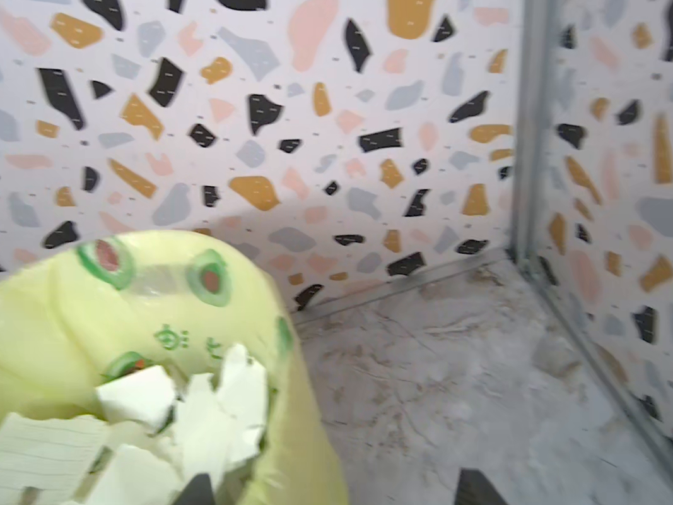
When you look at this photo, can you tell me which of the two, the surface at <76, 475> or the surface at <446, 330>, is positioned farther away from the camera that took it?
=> the surface at <446, 330>
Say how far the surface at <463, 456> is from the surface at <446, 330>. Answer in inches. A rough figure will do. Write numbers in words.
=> six inches
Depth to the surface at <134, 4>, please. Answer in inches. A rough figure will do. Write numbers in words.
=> fifteen inches
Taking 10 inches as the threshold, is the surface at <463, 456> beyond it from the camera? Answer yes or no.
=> yes
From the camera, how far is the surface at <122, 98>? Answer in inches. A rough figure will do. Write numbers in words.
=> seventeen inches
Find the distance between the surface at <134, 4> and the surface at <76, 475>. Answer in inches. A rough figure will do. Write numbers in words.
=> fourteen inches
